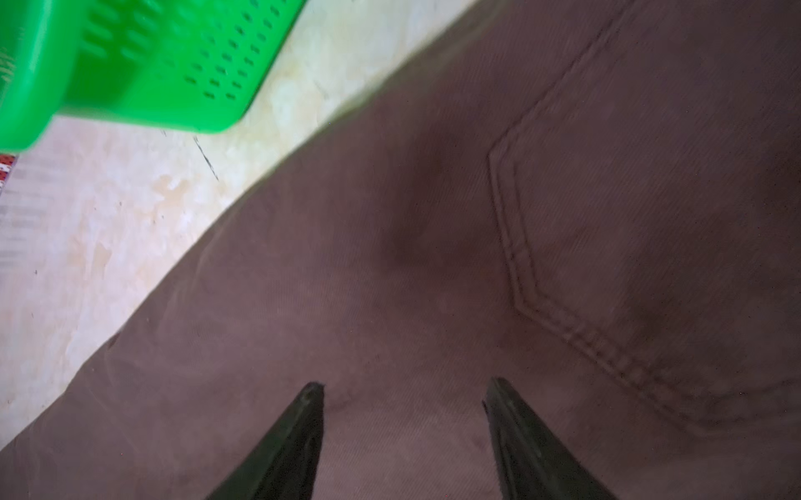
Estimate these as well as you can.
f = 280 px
left or right from the jaws to the green basket seen at (151, 65): Left
the stitched back pocket seen at (650, 217) side-to-side offset from the fingertips: Right: 93 millimetres
remaining end effector advance to the stitched back pocket seen at (650, 217): 37 millimetres
the green basket seen at (151, 65) depth value: 129 millimetres
